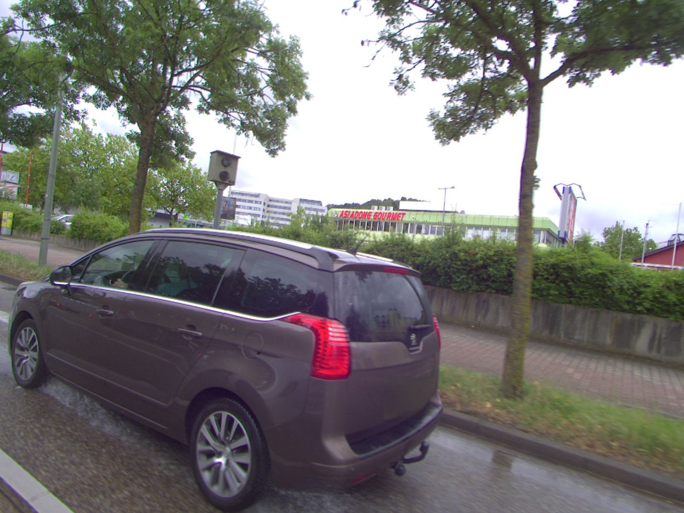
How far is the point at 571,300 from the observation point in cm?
957

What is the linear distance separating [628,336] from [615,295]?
0.90 meters

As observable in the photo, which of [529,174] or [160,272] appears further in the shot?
[529,174]

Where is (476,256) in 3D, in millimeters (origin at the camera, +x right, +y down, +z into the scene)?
(3554, 3, 10926)

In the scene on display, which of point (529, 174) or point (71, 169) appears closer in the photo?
point (529, 174)

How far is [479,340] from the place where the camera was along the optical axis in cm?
909

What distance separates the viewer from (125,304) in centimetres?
324

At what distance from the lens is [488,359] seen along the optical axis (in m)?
7.33

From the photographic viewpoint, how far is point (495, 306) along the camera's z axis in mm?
10618

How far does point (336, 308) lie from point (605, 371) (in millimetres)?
6724

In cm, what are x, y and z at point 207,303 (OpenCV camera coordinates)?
(-98, 33, 317)

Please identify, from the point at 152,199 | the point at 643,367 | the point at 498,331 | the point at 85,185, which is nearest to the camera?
the point at 643,367

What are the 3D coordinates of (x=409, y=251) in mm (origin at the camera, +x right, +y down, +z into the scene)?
(1991, -134, 12180)

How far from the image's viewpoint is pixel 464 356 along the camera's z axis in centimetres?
736

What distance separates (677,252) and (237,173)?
52120 millimetres

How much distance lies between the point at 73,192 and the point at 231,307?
53.7 metres

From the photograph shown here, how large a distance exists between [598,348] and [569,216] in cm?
1665

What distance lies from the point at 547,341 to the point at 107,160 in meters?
48.8

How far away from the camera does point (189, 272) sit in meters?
3.17

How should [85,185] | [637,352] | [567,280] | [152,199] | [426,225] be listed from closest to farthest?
1. [637,352]
2. [567,280]
3. [85,185]
4. [152,199]
5. [426,225]

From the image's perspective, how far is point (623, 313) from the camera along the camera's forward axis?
29.5ft

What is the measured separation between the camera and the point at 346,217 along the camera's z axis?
6887cm

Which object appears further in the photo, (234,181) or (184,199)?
(184,199)
